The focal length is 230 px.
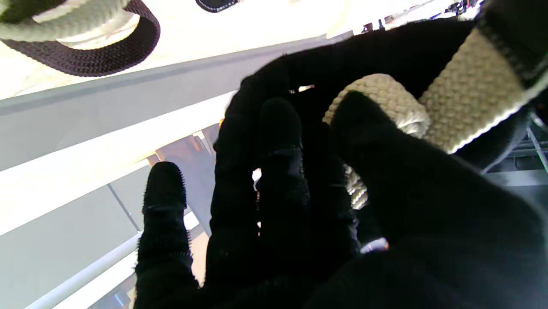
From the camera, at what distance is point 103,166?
0.34 m

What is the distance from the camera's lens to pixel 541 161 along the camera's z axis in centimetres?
297.6

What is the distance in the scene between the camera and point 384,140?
0.243 ft

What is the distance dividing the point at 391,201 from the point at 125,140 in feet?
1.34

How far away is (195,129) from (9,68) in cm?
25.5

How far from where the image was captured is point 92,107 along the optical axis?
35.4 cm

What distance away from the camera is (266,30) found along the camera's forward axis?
1.632 ft

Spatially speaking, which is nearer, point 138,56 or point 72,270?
point 138,56

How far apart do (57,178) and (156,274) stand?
0.32m

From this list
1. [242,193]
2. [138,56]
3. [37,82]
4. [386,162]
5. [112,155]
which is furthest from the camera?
[112,155]

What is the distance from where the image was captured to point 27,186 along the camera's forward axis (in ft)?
0.94

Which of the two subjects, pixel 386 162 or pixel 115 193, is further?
pixel 115 193

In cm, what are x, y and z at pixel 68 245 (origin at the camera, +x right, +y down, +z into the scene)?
(-26.7, 11.8, 29.9)

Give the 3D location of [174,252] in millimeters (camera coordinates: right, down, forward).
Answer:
(-44, 44, 104)

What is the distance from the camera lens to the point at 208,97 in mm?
492

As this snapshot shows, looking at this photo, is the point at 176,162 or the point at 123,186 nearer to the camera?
the point at 123,186

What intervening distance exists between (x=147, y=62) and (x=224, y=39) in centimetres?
14.5

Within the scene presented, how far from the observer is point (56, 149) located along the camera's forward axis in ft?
1.03

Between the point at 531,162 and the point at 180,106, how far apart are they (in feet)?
14.77

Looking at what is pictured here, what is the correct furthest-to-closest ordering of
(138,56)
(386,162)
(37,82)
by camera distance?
(37,82), (138,56), (386,162)

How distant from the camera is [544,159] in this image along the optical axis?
2894 millimetres

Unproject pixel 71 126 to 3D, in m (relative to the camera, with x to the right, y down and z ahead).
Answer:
(-0.291, -0.040, 0.332)

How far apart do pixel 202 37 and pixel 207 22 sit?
0.05 meters
